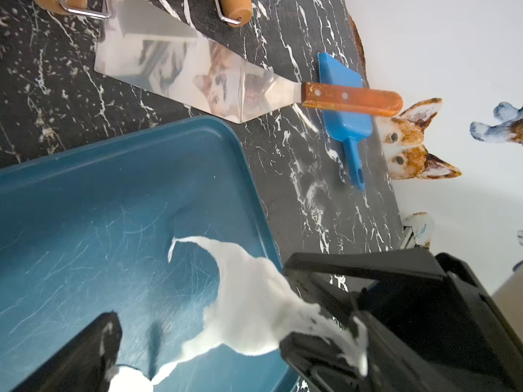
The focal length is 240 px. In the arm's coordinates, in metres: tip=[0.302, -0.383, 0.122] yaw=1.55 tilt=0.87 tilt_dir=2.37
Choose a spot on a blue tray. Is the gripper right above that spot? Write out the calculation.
Blue tray: at (32, 246)
Going straight down, the gripper lands at: (147, 279)
Error right in the image ≈ -0.066 m
Error up in the image ≈ 0.026 m
Image right, in the arm's axes = (cos(yaw), sin(yaw)) = (cos(1.55), sin(1.55)) = (0.021, 1.000)
Image up, in the arm's axes = (-sin(yaw), cos(yaw)) = (-1.000, 0.021)
Move = error right × image right + error up × image up = -0.066 × (0.021, 1.000) + 0.026 × (-1.000, 0.021) = (-0.027, -0.065) m
Target = tip + move = (0.302, -0.383) + (-0.027, -0.065) = (0.275, -0.448) m
Distance to move = √((-0.027)² + (-0.065)²) = 0.070 m
Lined up (within 0.02 m)? 0.070 ≥ 0.02, so no
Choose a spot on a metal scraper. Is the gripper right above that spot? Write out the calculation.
Metal scraper: at (153, 52)
Going straight down, the gripper lands at: (147, 279)
Error right in the image ≈ -0.001 m
Error up in the image ≈ 0.166 m
Image right, in the arm's axes = (cos(yaw), sin(yaw)) = (cos(1.55), sin(1.55)) = (0.021, 1.000)
Image up, in the arm's axes = (-sin(yaw), cos(yaw)) = (-1.000, 0.021)
Move = error right × image right + error up × image up = -0.001 × (0.021, 1.000) + 0.166 × (-1.000, 0.021) = (-0.166, 0.002) m
Target = tip + move = (0.302, -0.383) + (-0.166, 0.002) = (0.136, -0.381) m
Distance to move = √((-0.166)² + 0.002²) = 0.166 m
Lined up (within 0.02 m)? 0.166 ≥ 0.02, so no
